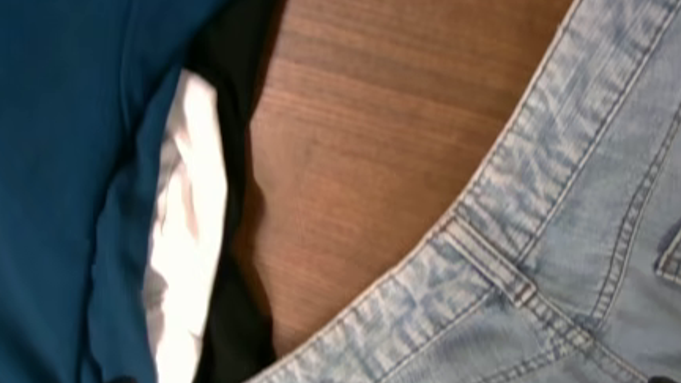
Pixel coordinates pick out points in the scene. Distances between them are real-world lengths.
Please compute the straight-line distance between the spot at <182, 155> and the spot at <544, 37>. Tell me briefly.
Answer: approx 7.0 in
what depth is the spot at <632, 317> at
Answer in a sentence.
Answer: It's roughly 9.3 in from the lens.
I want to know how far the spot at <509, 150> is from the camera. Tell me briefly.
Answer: Looks like 9.4 in.
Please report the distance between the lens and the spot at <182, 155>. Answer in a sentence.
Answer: The depth is 9.8 in.
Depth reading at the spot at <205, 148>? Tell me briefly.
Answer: Roughly 9.7 in from the viewpoint.
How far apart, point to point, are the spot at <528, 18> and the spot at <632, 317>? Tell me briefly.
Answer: Roughly 6.1 in in a straight line.
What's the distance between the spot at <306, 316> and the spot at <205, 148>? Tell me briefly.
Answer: Looks like 3.8 in.
